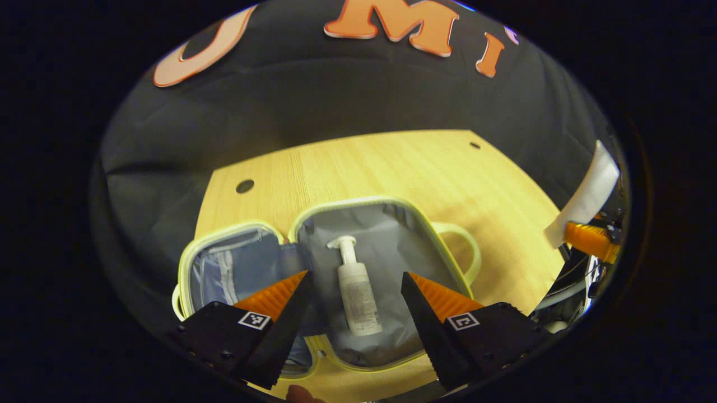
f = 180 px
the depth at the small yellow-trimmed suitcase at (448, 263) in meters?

0.235

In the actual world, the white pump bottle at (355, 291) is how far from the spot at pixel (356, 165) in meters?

0.360

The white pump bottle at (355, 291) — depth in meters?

0.232

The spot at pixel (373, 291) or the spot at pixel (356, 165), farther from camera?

spot at pixel (356, 165)

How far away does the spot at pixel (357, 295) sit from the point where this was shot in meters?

0.229

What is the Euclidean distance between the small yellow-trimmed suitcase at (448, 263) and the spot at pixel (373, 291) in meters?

0.133

